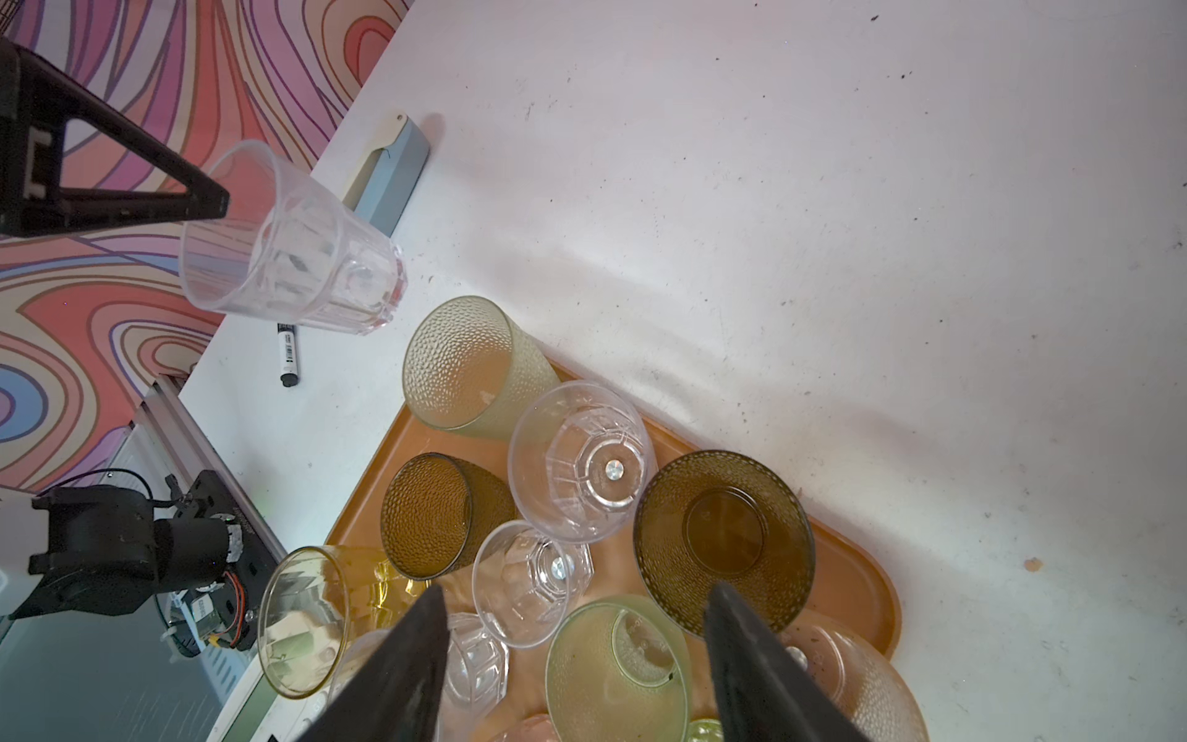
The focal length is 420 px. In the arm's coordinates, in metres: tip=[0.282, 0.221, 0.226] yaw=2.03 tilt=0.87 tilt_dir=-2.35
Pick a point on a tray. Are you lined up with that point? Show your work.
Tray: at (855, 596)
Going straight down, the gripper lands at: (654, 564)
Error right in the image ~ 0.097 m
Error up in the image ~ -0.020 m
Image right, in the arm's axes = (cos(yaw), sin(yaw)) = (cos(2.03), sin(2.03)) = (-0.443, 0.896)
Image up, in the arm's axes = (-sin(yaw), cos(yaw)) = (-0.896, -0.443)
Move = error right * image right + error up * image up = 0.097 * (-0.443, 0.896) + (-0.020) * (-0.896, -0.443) = (-0.025, 0.096) m
New position = tip + move = (0.282, 0.221) + (-0.025, 0.096) = (0.257, 0.317) m
Distance to move = sqrt((-0.025)**2 + 0.096**2) = 0.099 m
Lined up (within 0.02 m)? 0.099 >= 0.02, so no
